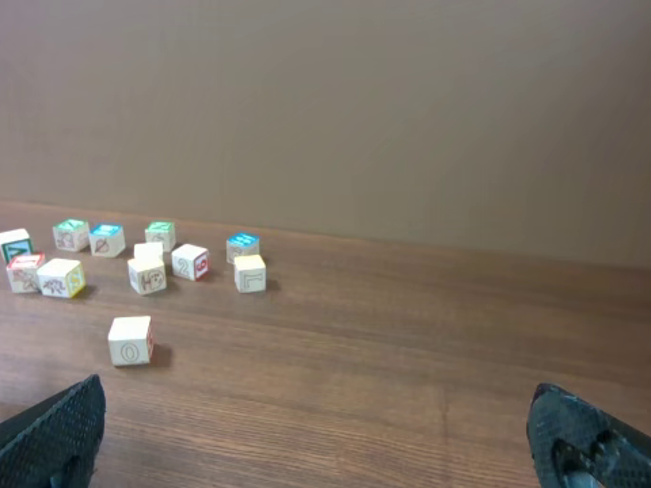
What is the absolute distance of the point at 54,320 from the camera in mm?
417

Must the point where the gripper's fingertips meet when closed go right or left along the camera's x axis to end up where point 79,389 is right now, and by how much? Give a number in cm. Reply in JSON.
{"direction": "left", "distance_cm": 4.6}

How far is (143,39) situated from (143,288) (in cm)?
33.1

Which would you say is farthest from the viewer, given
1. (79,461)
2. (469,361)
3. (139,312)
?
(139,312)

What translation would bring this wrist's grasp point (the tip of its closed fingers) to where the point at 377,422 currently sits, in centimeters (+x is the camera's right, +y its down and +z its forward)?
(4.1, 9.9, 23.6)

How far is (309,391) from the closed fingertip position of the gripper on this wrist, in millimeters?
274

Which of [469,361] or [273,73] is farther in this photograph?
[273,73]

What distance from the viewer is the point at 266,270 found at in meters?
0.529

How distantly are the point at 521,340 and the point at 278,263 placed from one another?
0.285 m

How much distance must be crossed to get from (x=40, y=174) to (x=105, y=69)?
208mm

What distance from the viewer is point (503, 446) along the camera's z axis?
31.8 centimetres

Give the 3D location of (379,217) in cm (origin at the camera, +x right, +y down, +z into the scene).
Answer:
(7.6, -3.7, 62.7)

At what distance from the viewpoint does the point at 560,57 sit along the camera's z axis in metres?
0.514

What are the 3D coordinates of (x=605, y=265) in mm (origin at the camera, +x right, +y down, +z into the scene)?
(383, 29, 605)

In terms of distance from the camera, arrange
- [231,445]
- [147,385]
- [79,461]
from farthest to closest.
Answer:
[147,385] > [231,445] > [79,461]

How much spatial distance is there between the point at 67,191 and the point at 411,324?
562 mm

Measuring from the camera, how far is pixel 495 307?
1.603 ft

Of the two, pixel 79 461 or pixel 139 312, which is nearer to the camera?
pixel 79 461

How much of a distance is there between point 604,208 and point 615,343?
0.706 ft

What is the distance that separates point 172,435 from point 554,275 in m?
0.486

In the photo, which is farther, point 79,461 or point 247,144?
point 247,144

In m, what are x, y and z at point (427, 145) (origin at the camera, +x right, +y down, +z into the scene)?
(0.133, -0.128, 0.576)

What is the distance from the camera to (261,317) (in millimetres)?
444

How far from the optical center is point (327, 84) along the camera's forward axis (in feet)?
1.836

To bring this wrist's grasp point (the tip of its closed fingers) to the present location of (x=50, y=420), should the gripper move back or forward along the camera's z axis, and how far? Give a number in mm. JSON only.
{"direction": "back", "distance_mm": 19}

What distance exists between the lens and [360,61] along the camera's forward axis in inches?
21.38

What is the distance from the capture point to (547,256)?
61.6 cm
